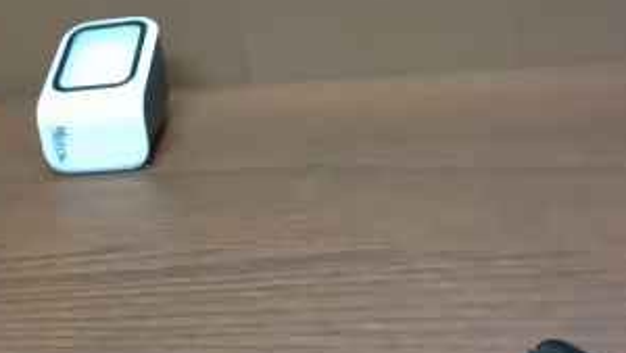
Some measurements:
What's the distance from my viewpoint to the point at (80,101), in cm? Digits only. 49.7
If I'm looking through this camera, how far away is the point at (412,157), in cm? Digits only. 49.6
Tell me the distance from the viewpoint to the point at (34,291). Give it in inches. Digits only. 15.8
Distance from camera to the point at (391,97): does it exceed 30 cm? Yes
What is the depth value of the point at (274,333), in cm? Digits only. 35.9
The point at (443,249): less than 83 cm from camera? Yes
